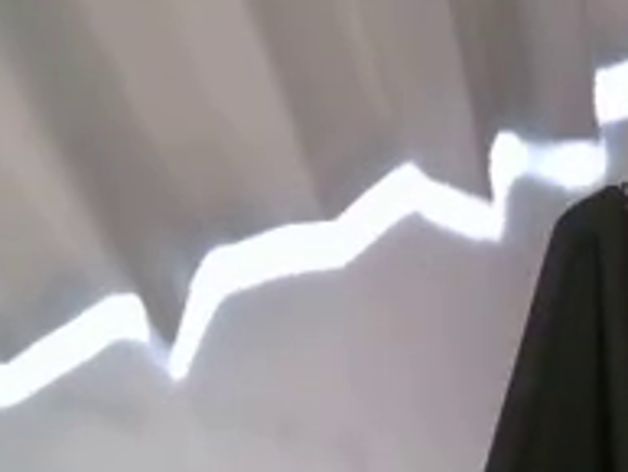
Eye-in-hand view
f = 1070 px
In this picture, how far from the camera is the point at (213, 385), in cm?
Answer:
About 124.9 centimeters.
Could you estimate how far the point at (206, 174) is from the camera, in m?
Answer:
About 1.289 meters.
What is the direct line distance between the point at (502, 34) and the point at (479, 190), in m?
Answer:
About 0.206 meters.
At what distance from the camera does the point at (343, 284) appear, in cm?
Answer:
About 130.9 centimeters.
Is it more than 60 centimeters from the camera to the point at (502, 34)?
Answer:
Yes.
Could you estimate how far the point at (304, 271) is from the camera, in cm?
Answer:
About 134.4 centimeters.
